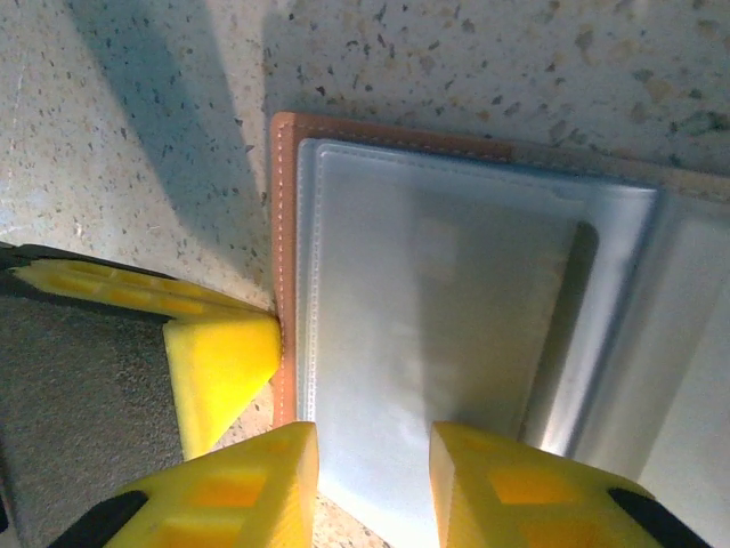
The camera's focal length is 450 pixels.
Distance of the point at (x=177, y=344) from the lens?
I'd estimate 9.4 cm.
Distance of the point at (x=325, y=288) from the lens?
I'd estimate 10.1 cm.
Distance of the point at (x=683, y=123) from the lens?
I'd estimate 6.7 cm.
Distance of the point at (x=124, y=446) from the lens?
I'd estimate 9.4 cm.
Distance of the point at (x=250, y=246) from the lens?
I'd estimate 13.5 cm.
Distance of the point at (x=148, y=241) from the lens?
I'd estimate 17.0 cm.
